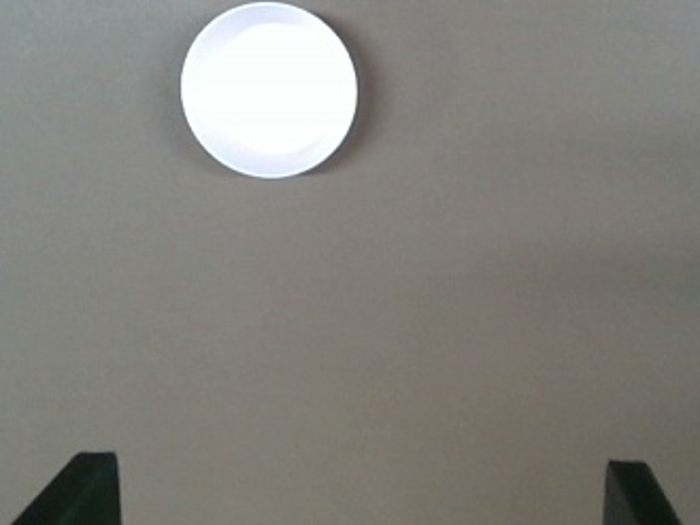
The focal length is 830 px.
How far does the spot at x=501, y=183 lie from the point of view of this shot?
60.6 cm or so.
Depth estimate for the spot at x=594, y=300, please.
It's 62.4 cm away.
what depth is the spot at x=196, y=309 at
Somewhere near 64.4 cm.
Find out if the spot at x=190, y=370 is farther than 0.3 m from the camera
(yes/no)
Yes
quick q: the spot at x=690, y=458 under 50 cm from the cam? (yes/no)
No
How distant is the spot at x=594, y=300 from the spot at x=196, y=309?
It comes to 30.4 cm.
